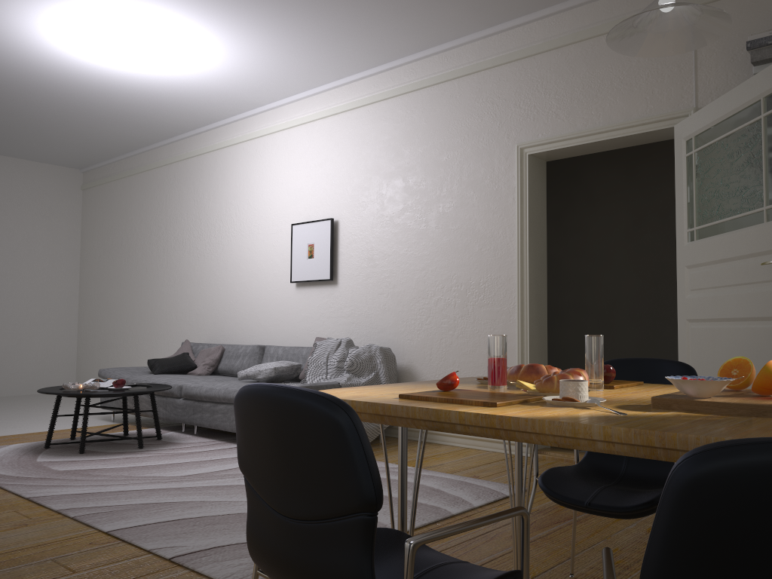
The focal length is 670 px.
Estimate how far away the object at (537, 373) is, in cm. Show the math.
Opposite edges: (507, 371), (560, 371)
True size ≈ 14.3 cm
Size in pixels = 560 - 507 = 53 px
Distance = focal length × true size / size in pixels = 670 × 14.3 / 53 = 180.8 cm
